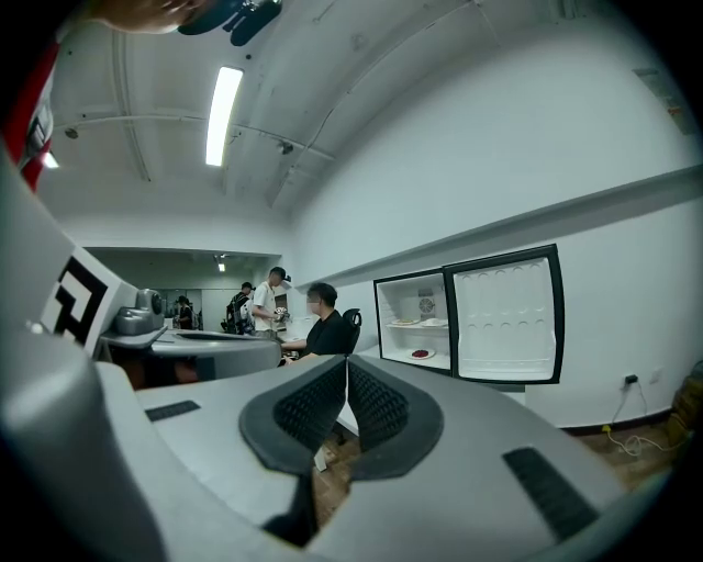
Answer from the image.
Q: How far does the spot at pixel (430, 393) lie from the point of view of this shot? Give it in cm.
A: About 5.6 cm
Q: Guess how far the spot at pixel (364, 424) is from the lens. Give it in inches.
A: About 3.1 in
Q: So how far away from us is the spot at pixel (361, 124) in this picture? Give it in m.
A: About 1.581 m
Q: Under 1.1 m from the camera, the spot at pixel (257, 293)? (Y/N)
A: N
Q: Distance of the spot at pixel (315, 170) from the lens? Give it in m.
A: About 2.291 m
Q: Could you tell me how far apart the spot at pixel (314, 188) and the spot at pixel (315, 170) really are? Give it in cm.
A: About 27.6 cm
